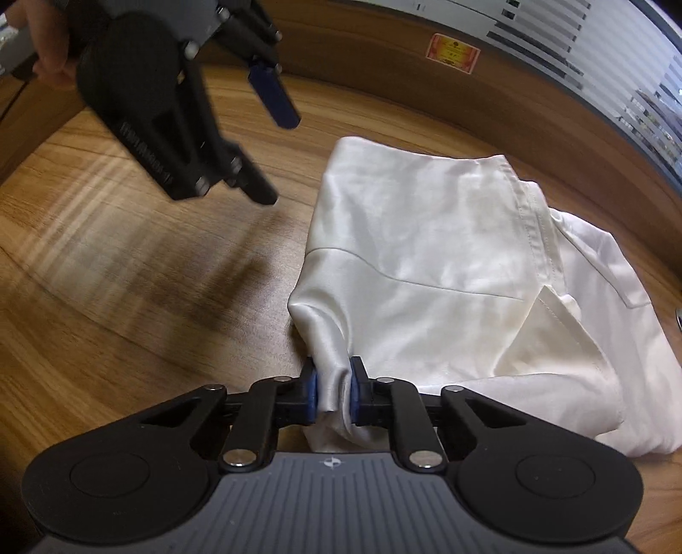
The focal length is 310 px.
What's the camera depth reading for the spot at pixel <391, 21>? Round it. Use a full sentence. The z-distance from the camera to the spot at pixel <391, 21> is 29 cm.
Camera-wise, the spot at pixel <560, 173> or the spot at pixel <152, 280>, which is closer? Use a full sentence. The spot at pixel <560, 173> and the spot at pixel <152, 280> differ in depth, and the closer of them is the spot at pixel <152, 280>.
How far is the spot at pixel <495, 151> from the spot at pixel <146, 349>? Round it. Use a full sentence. The actual distance between the spot at pixel <495, 151> and the spot at pixel <146, 349> is close to 45 cm.
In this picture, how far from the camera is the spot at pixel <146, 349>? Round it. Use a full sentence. The spot at pixel <146, 349> appears at a camera distance of 17 cm.
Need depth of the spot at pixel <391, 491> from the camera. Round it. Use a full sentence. As far as I can tell, the spot at pixel <391, 491> is 5 cm from the camera.
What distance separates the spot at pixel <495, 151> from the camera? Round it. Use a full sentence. The camera sees the spot at pixel <495, 151> at a depth of 37 cm.
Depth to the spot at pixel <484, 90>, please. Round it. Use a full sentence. The picture puts the spot at pixel <484, 90> at a depth of 33 cm.
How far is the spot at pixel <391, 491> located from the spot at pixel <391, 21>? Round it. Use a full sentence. Going straight from the spot at pixel <391, 491> to the spot at pixel <391, 21> covers 45 cm.
